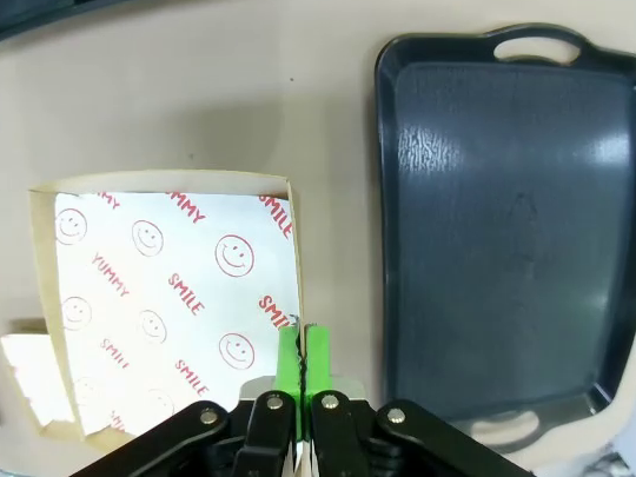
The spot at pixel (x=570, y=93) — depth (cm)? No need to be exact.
32 centimetres
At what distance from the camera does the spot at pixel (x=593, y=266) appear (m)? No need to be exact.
0.36 metres
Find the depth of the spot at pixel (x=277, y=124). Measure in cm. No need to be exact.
32 centimetres
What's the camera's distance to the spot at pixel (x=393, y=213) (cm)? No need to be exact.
34 centimetres
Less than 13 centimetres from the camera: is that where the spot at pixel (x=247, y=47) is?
no
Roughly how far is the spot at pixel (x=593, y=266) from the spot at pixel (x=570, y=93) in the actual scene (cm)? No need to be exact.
17 centimetres
